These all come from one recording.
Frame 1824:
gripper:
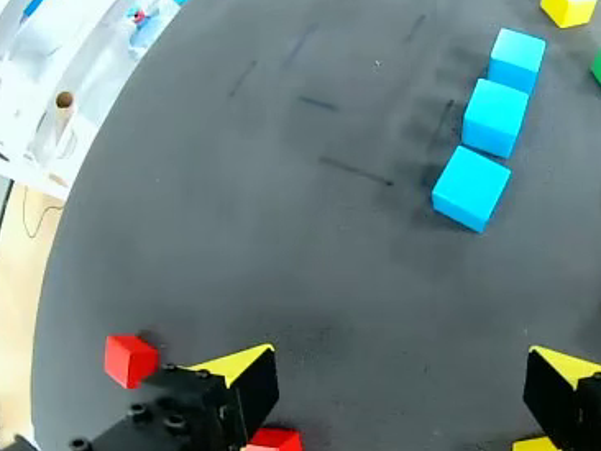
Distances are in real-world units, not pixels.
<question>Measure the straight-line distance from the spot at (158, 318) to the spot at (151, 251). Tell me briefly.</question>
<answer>My estimate is 5.1 centimetres.</answer>
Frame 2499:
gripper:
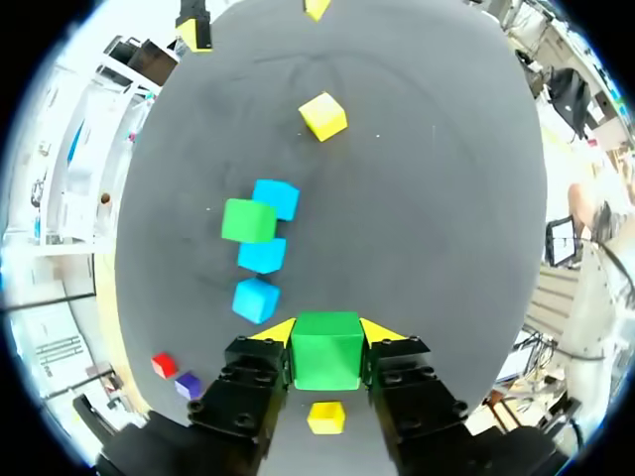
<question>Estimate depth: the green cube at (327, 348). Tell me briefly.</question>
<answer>7.8 centimetres or so.</answer>
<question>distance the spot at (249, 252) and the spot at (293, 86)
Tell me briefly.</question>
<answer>Somewhere around 19.5 centimetres.</answer>
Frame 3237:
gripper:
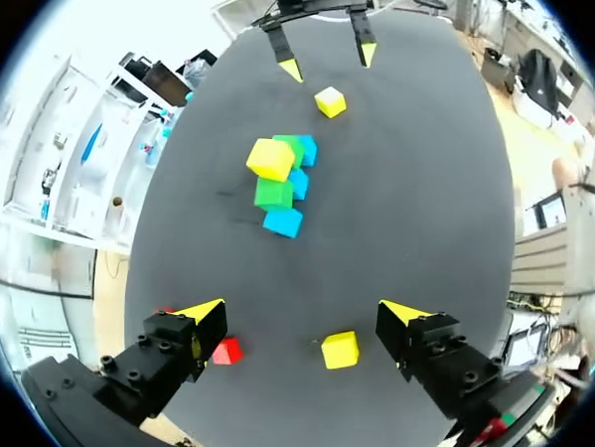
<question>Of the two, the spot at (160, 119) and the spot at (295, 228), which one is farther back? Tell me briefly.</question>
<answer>The spot at (160, 119) is the farther one.</answer>
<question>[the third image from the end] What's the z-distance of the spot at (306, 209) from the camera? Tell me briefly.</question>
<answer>21.3 centimetres, roughly.</answer>
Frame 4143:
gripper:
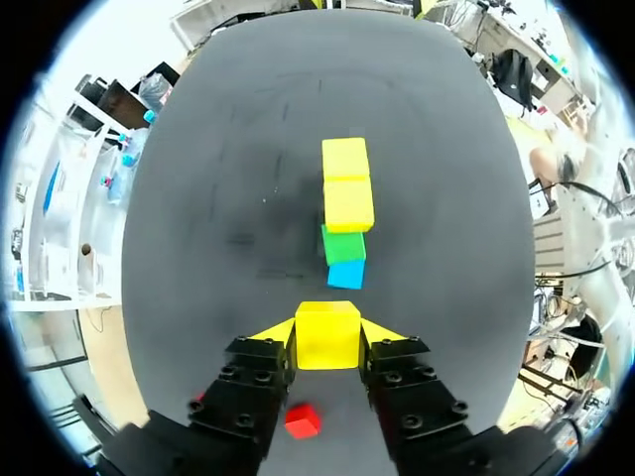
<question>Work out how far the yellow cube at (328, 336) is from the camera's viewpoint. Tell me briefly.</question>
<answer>The depth is 9.1 centimetres.</answer>
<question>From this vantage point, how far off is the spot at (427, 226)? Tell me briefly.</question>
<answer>About 21.4 centimetres.</answer>
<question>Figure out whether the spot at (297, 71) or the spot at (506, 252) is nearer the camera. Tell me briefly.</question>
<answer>The spot at (506, 252), it seems.</answer>
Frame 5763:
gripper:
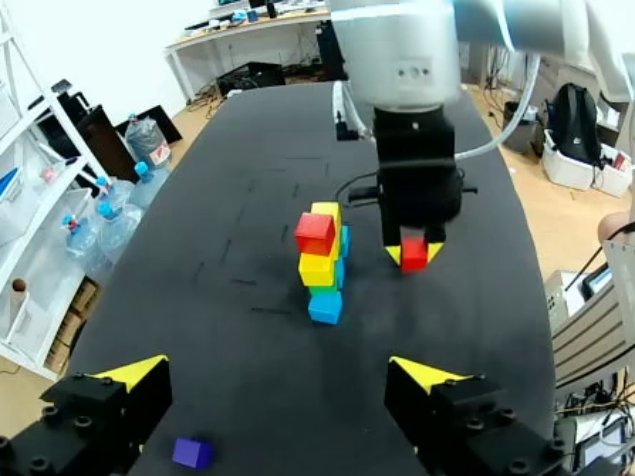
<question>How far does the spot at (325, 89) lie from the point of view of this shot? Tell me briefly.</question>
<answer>Roughly 74.9 centimetres.</answer>
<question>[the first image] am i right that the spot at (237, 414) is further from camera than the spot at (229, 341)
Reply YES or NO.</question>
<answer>NO</answer>
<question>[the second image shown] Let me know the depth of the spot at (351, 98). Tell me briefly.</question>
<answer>18.2 centimetres or so.</answer>
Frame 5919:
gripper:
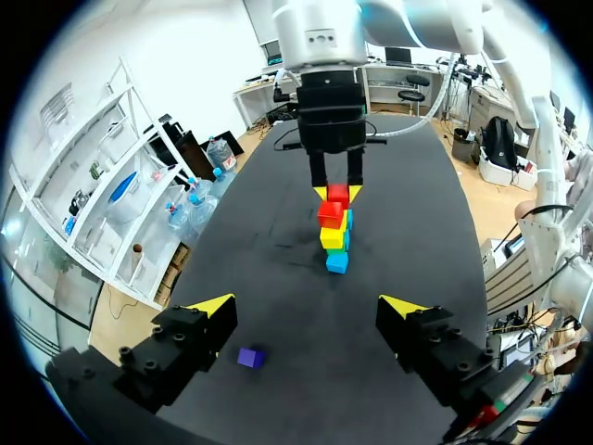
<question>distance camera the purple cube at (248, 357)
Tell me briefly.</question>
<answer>Looks like 25.3 centimetres.</answer>
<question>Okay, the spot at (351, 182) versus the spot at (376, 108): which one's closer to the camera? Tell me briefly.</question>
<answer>The spot at (351, 182), it seems.</answer>
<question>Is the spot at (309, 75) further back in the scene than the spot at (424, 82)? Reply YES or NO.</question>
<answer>NO</answer>
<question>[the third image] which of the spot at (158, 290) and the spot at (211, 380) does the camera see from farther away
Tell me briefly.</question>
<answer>The spot at (158, 290), I'd say.</answer>
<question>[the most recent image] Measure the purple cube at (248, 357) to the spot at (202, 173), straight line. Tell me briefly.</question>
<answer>That's roughly 197.7 centimetres.</answer>
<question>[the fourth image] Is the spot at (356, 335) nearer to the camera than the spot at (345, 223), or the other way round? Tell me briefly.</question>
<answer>The closer one is the spot at (356, 335).</answer>
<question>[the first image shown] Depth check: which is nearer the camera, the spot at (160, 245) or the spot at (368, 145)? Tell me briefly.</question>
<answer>The spot at (368, 145).</answer>
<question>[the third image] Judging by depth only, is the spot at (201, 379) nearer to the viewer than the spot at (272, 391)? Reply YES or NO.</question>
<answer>NO</answer>
